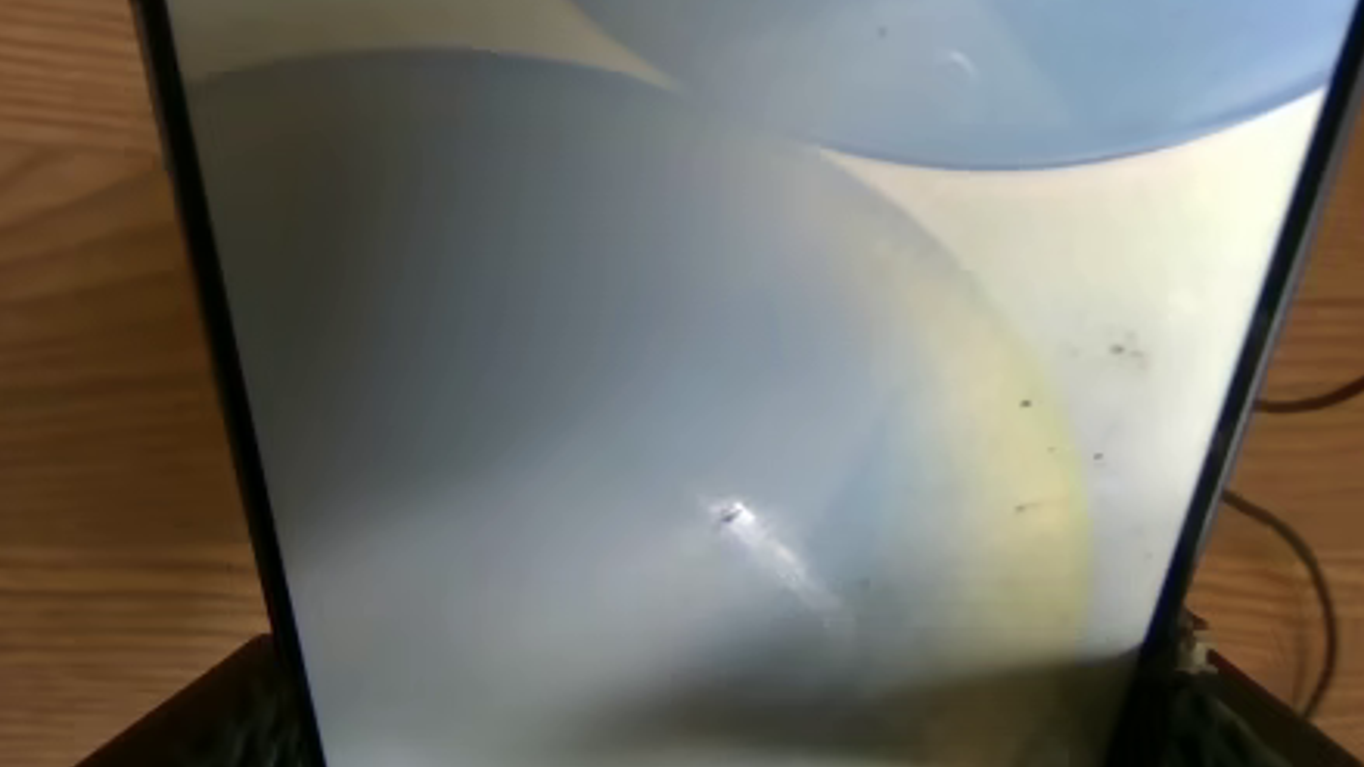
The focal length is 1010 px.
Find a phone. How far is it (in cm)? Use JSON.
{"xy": [756, 110], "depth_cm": 6.3}
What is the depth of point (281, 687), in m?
0.087
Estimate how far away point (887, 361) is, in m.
0.071
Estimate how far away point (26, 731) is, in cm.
31.0
